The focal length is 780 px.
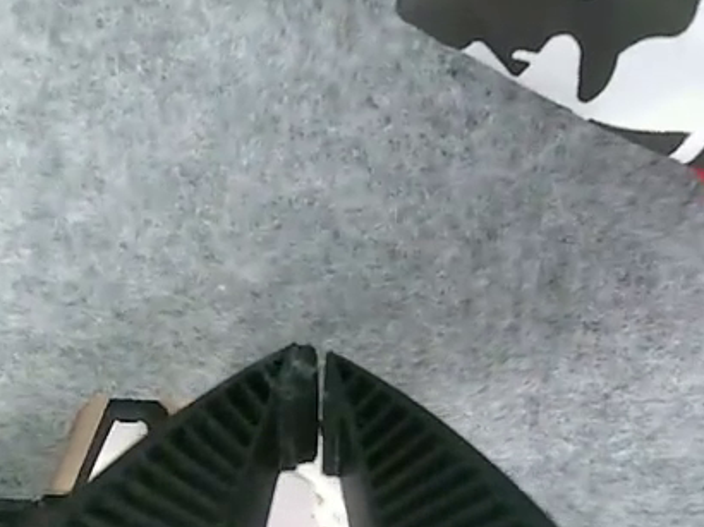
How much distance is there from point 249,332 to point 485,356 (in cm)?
6.7

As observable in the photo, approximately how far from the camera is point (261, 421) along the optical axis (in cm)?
11.2

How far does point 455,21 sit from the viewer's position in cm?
12.8

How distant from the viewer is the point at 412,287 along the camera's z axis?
208mm

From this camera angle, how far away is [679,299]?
0.663 feet

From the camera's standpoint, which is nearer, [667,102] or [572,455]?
[667,102]

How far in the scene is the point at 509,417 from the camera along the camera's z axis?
232 millimetres

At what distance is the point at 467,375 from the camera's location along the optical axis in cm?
22.4

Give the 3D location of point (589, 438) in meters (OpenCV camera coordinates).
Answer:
(0.071, 0.052, 0.234)

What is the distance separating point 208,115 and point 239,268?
0.045m

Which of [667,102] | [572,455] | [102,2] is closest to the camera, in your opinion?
[667,102]

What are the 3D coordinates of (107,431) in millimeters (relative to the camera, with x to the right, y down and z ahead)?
(-77, 53, 246)

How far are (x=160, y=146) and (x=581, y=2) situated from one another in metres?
0.109

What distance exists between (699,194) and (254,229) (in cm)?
10.9

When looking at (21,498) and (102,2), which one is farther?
(21,498)

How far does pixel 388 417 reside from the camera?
11.3 cm

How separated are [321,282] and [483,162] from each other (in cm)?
5.5

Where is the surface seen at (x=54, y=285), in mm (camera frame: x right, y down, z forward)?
(-84, 6, 220)

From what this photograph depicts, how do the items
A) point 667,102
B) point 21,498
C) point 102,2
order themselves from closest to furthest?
point 667,102 → point 102,2 → point 21,498

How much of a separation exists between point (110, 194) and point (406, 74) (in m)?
0.083

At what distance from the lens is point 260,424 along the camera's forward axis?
0.366 feet

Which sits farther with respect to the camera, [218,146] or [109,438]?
[109,438]

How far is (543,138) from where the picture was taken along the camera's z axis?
17.9cm
